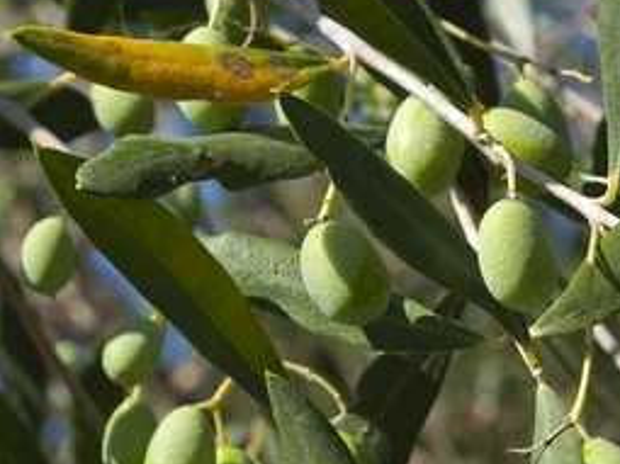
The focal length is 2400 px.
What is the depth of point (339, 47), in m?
0.409
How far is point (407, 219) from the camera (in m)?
0.382
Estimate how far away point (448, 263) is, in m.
0.393
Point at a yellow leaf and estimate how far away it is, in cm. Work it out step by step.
Position in the image: (171, 66)
Endpoints: (13, 37), (324, 69)
Size in pixels = √((324 − 13)² + (69 − 37)²) = 313 px
True size ≈ 5.0 cm
Distance = focal length × true size ÷ size in pixels = 2400 × 5.0 ÷ 313 = 38.3 cm
